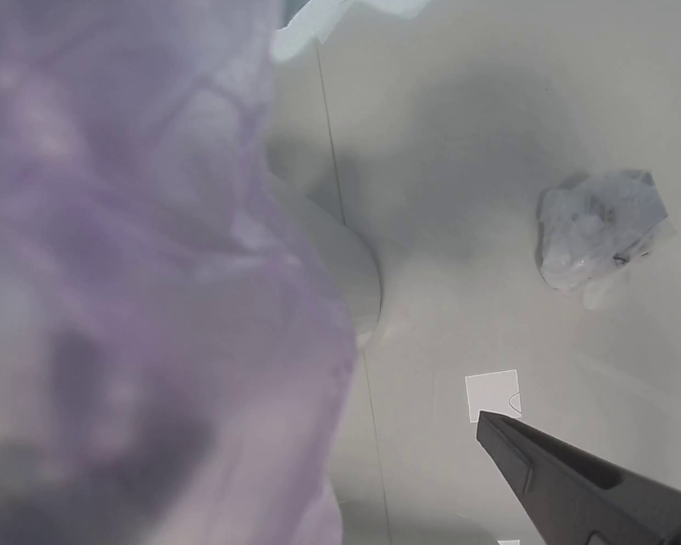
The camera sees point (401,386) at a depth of 274 mm.
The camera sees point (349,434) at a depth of 289 mm.
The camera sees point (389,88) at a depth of 310 mm.
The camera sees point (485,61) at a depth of 262 mm.
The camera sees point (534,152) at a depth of 236 mm.
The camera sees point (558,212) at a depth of 202 mm.
